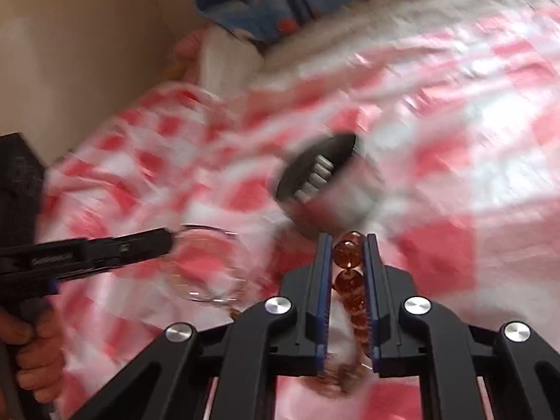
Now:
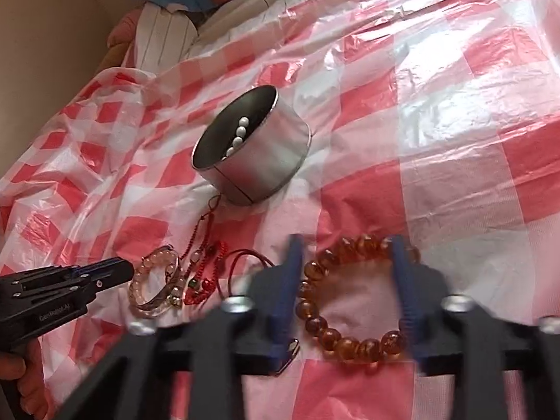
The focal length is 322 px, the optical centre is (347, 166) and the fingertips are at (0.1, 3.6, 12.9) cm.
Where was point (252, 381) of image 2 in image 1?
[317, 398]
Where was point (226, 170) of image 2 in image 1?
[311, 207]
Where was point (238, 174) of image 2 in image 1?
[321, 212]
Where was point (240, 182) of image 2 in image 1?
[320, 219]
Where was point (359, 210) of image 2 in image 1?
[435, 255]
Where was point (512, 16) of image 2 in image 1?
out of view
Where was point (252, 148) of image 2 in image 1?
[336, 189]
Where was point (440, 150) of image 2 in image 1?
[508, 210]
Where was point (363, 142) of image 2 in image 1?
[440, 196]
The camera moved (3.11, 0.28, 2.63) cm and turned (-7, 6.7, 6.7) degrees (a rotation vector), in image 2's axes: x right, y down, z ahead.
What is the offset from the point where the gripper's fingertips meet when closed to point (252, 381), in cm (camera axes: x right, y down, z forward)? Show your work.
Match in image 1: (317, 398)
Lens distortion: too large to triangulate
Depth ≈ 13.8 cm
Right of the camera ≈ -5.1 cm
Down from the camera ≈ 11.4 cm
From the fingertips = (right, down, depth) - fingertips = (-5.1, 11.4, 13.8) - (0.1, 3.6, 12.9) = (-5.2, 7.8, 0.9) cm
If I closed now, would that point be between the fingertips? no
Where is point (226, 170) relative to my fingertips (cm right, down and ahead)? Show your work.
Match in image 1: (311, 207)
Lens distortion: too large to triangulate
Depth ≈ 23.1 cm
Right of the camera ≈ -9.2 cm
Down from the camera ≈ 0.3 cm
From the fingertips = (right, down, depth) - fingertips = (-9.2, 0.3, 23.1) - (0.1, 3.6, 12.9) = (-9.3, -3.3, 10.2) cm
If I closed now, would that point be between the fingertips? no
